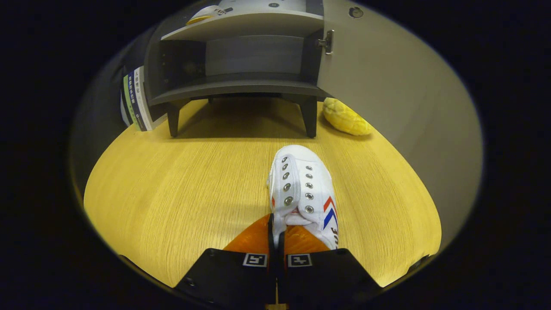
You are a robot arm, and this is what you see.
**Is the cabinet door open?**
Yes, the cabinet door is open.

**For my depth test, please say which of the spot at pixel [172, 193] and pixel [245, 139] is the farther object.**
Pixel [245, 139].

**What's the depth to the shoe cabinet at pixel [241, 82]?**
8.6 inches.

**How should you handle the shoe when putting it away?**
Keep a gentle but steady grip on the shoe and lift it clear of the cabinet's edge before setting it down on a shelf.

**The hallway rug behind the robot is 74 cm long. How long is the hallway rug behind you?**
The hallway rug behind me is 74 cm long.

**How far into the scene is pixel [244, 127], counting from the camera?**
12.3 inches.

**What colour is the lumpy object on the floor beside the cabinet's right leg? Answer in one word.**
Yellow

